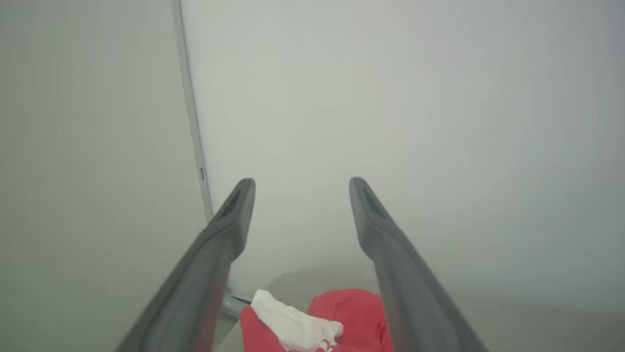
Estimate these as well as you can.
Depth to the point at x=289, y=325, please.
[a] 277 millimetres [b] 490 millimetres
a

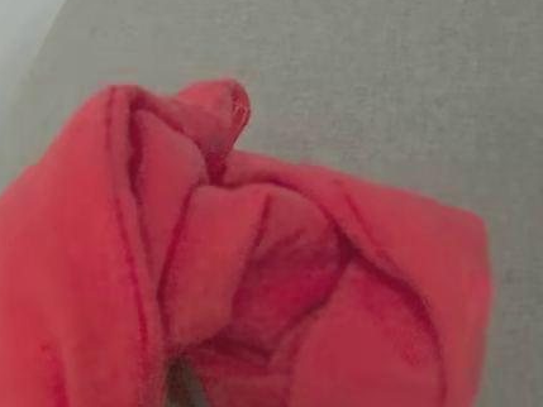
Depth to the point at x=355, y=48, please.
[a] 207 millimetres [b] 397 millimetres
b

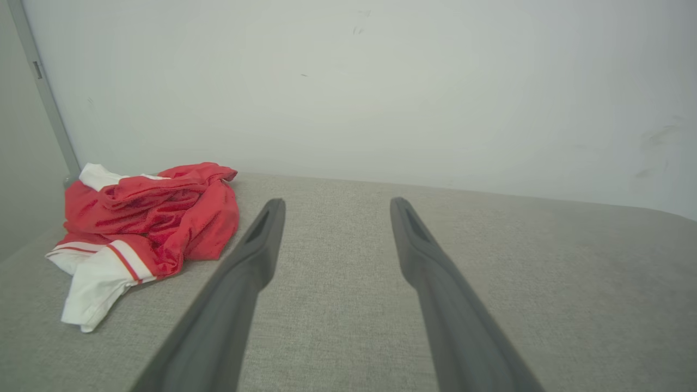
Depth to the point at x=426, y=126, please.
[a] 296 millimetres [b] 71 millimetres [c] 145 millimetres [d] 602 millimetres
d

